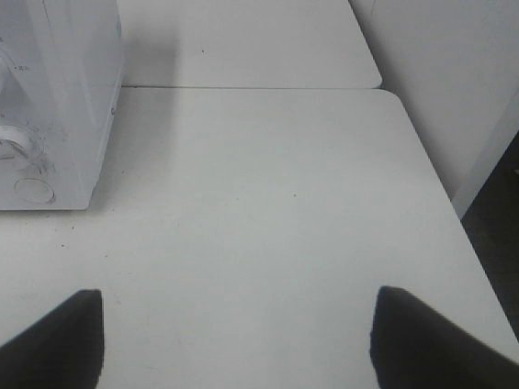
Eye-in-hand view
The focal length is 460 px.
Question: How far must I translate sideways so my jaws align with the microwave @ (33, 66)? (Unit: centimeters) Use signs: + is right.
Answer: -14.9

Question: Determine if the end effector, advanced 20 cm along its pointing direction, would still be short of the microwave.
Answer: yes

